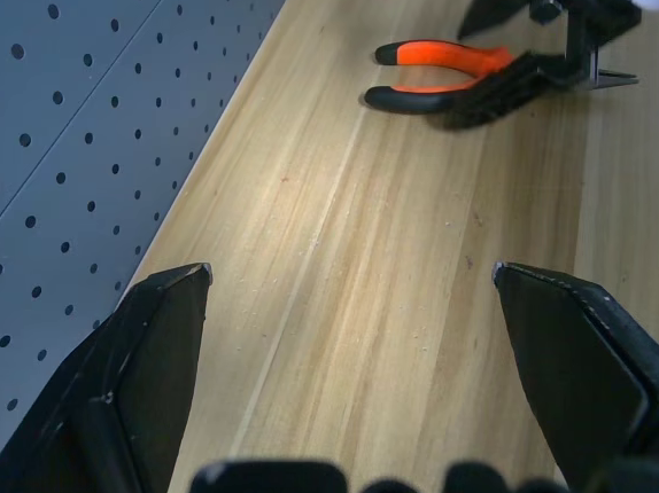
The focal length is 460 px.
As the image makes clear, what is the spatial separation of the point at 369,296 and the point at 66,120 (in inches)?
6.57

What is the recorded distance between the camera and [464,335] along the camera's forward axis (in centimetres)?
22.4

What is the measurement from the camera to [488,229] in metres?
0.25

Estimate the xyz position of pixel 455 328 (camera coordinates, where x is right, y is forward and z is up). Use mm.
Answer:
(62, 226, -41)

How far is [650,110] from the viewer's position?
275 mm

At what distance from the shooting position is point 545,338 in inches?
3.39

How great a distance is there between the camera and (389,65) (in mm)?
319

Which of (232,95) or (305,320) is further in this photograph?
(232,95)

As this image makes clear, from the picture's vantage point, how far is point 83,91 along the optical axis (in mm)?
202

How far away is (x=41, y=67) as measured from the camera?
18.0 cm

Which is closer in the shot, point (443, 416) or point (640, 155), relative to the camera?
point (443, 416)

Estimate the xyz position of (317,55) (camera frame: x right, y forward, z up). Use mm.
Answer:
(-9, 328, 140)

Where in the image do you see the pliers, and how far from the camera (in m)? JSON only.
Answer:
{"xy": [437, 54], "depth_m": 0.309}

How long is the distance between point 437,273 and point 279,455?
120mm

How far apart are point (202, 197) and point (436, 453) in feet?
0.64

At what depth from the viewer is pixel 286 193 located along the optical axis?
0.904ft

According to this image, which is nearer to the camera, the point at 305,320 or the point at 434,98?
the point at 305,320

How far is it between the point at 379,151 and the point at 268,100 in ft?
0.30
